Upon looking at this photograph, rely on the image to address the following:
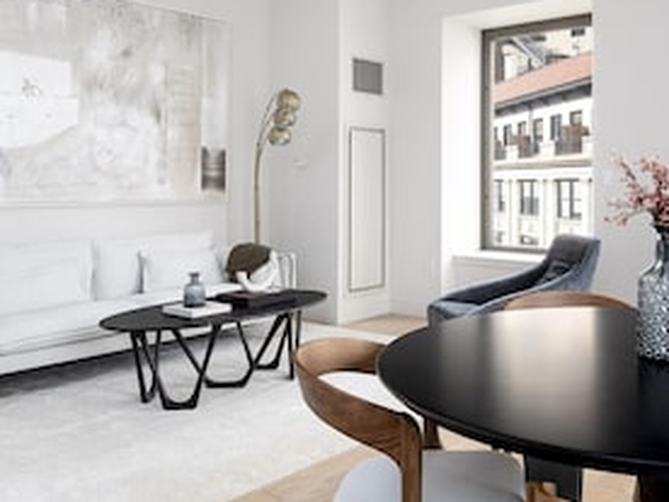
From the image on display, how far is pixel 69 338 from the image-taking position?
461 centimetres

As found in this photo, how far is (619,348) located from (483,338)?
377mm

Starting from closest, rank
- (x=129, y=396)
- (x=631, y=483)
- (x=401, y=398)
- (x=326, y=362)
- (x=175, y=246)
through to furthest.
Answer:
(x=401, y=398) → (x=326, y=362) → (x=631, y=483) → (x=129, y=396) → (x=175, y=246)

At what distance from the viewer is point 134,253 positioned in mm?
5514

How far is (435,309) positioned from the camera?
4420mm

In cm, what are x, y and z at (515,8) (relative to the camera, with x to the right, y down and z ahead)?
(146, -196, 560)

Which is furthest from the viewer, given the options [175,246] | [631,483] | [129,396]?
[175,246]

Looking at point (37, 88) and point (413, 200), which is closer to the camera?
point (37, 88)

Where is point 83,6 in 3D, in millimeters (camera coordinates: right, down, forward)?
(-1764, -1774, 5417)

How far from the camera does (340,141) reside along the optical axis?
19.9 ft

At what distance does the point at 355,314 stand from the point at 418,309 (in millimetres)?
562

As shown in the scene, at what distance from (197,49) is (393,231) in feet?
7.37

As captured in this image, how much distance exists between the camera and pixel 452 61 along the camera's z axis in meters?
6.12

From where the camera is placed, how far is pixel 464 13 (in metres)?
5.85

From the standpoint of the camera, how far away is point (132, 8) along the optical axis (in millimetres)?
5657

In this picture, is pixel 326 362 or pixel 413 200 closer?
pixel 326 362

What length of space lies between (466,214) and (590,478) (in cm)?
362

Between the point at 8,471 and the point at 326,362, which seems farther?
the point at 8,471

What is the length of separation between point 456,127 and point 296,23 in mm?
1660

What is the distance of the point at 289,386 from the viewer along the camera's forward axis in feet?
15.0

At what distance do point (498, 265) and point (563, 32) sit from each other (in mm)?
2081

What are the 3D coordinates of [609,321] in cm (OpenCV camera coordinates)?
(89, 23, 228)

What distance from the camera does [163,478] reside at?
325 cm
